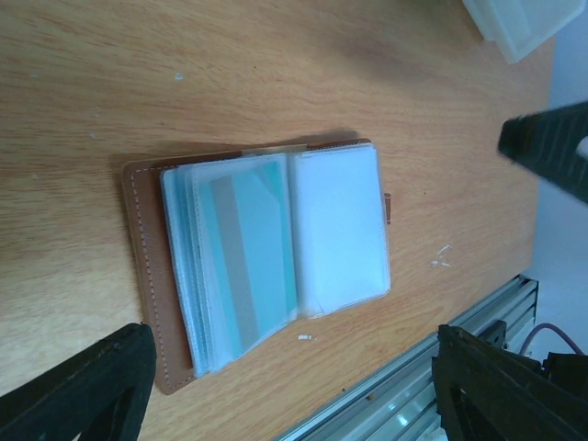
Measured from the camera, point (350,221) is 21.1 cm away.
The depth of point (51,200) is 12.5 cm.
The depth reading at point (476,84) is 37.1 cm.
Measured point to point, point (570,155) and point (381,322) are 19.7 cm apart.
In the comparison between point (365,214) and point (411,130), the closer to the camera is point (365,214).
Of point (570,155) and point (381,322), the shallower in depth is point (570,155).
